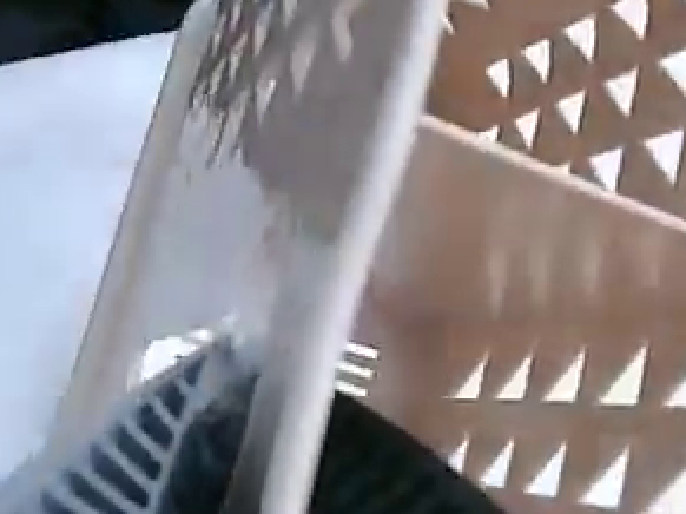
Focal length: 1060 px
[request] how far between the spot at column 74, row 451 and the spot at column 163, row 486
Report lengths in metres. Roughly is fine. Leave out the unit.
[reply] 0.01
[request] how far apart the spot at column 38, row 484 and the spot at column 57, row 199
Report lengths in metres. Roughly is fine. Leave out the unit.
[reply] 0.27
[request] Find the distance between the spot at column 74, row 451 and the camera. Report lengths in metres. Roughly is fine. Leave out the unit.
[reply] 0.10
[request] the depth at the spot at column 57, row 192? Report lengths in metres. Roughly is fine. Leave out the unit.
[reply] 0.35
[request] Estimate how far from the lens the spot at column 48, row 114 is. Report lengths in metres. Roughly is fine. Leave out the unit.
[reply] 0.37
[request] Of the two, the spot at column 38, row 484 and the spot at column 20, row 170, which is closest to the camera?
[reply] spot at column 38, row 484
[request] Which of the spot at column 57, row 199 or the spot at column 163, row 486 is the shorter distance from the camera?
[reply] spot at column 163, row 486
